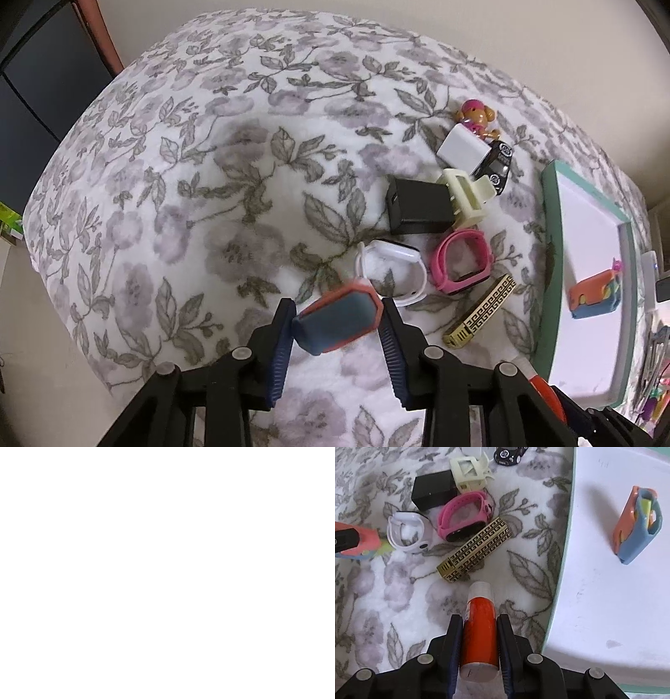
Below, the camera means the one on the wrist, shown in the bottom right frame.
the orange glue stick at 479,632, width 1.8 centimeters.
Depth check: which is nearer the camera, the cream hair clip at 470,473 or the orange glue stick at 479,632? The orange glue stick.
